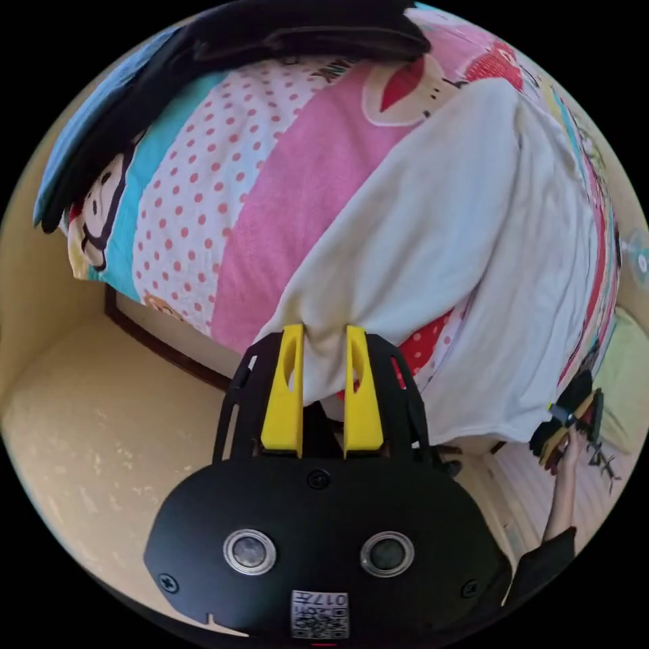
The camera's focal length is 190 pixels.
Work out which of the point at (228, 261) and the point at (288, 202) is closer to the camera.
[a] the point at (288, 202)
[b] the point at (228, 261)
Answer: a
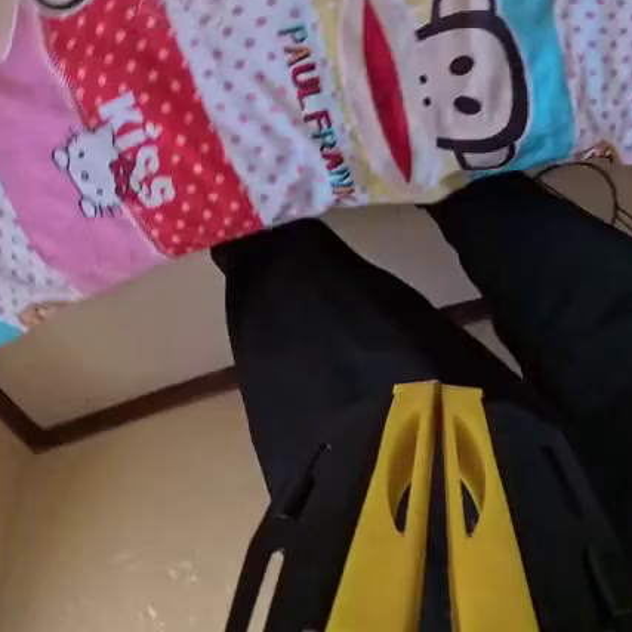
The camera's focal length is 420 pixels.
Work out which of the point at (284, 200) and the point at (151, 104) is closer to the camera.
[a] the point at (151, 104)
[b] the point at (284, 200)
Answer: a
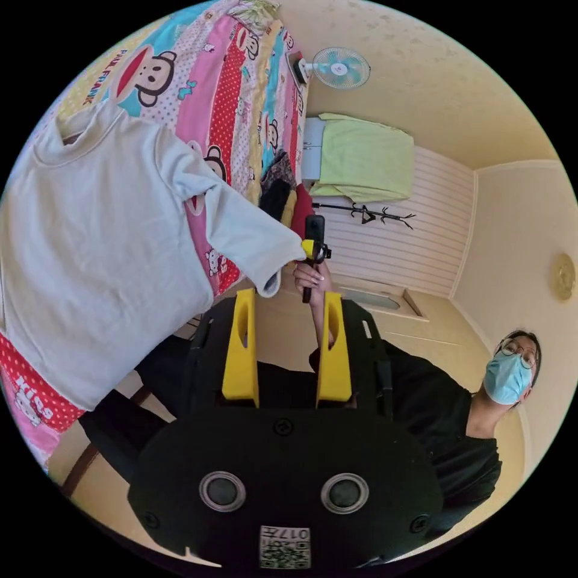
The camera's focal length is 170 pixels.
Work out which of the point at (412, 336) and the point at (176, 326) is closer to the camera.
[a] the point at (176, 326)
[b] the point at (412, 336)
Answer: a
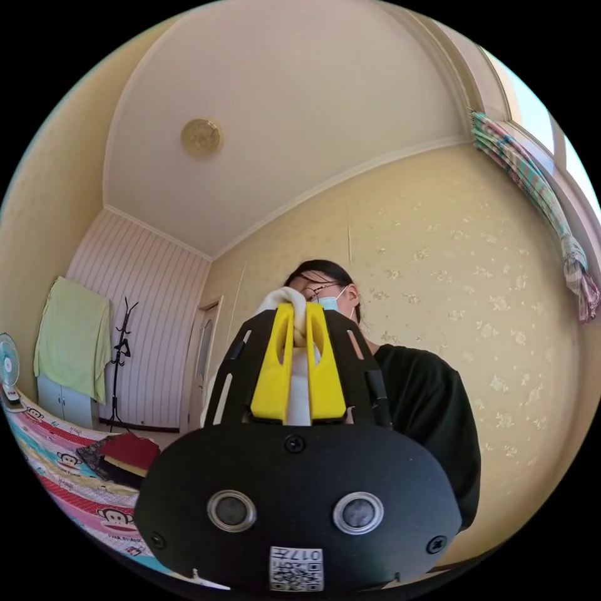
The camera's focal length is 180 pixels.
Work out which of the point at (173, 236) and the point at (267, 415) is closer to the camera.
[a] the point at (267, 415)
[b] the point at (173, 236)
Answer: a
